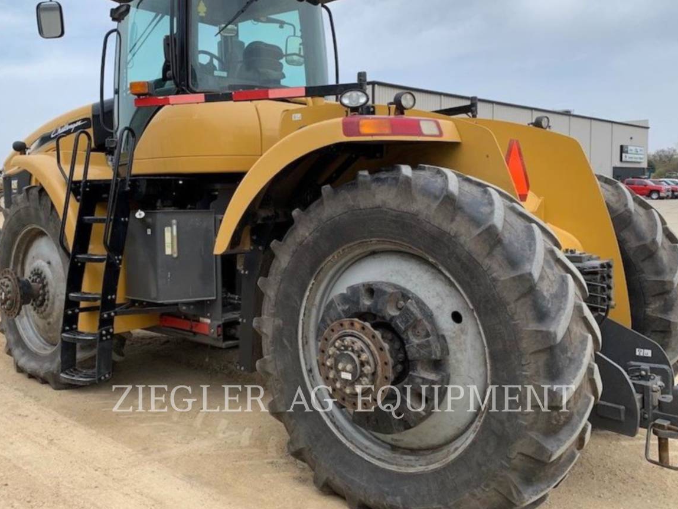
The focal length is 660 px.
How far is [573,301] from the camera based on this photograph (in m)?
2.48

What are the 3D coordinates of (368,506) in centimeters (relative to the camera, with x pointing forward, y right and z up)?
(293, 13, -110)

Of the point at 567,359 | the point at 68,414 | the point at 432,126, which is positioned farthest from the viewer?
the point at 68,414

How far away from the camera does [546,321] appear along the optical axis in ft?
7.99

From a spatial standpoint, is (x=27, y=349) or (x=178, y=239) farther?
(x=27, y=349)

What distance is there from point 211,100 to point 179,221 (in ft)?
2.49

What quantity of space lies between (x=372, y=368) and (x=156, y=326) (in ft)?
7.35

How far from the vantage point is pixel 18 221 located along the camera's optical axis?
504 centimetres

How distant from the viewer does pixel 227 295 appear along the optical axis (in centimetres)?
414

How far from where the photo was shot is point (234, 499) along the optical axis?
10.2 feet

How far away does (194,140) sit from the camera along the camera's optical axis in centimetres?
398

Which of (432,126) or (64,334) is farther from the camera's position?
(64,334)

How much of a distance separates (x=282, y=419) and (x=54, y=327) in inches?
98.2

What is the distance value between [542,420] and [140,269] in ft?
8.70

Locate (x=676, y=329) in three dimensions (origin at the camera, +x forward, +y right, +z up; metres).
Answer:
(3.68, 1.85, -0.41)

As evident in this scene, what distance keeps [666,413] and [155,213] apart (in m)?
2.92

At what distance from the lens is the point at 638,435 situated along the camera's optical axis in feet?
12.6

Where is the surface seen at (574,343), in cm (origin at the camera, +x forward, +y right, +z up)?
(248, 87, -33)

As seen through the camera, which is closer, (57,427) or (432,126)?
(432,126)

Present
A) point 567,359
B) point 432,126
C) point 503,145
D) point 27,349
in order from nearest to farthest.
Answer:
point 567,359, point 432,126, point 503,145, point 27,349

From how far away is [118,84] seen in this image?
4.78 metres

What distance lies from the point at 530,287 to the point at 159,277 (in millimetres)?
2370

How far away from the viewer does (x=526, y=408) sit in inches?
96.9
